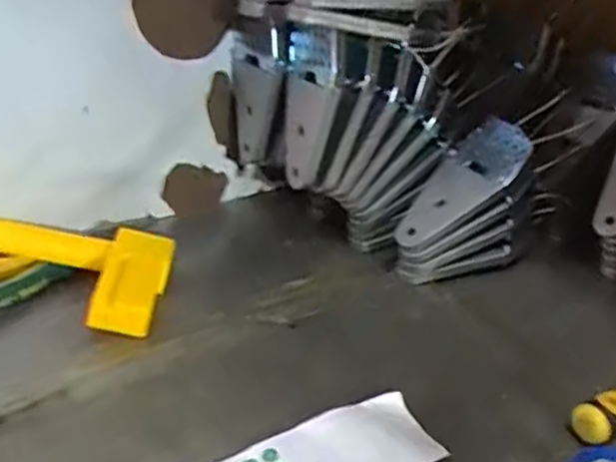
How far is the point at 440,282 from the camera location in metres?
0.589

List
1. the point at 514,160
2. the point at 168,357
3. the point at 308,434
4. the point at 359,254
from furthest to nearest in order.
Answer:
1. the point at 359,254
2. the point at 514,160
3. the point at 168,357
4. the point at 308,434

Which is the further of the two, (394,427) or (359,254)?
(359,254)

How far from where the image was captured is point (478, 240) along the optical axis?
582 millimetres

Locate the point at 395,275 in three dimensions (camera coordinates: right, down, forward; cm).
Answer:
(7.8, 4.0, 59.5)

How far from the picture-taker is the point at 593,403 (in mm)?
439

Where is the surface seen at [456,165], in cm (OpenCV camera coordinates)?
(13.0, -5.8, 58.4)

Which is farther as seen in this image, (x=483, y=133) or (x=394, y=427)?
(x=483, y=133)

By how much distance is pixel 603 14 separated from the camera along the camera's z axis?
0.625 meters

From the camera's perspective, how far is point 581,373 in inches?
19.39

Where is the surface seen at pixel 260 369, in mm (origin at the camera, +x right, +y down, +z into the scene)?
(-35, 101, 494)

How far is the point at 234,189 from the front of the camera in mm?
685

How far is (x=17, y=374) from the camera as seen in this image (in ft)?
1.575

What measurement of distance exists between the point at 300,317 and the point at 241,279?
0.354 ft

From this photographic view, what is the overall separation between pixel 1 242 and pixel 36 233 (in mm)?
26

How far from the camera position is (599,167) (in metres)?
0.624

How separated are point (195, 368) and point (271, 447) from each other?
0.316ft

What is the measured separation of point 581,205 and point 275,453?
15.59 inches

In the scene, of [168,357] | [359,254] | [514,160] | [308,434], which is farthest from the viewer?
[359,254]

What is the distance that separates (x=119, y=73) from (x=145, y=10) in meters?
0.061

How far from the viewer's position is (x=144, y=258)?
20.84 inches

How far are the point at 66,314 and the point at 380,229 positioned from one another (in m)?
0.275
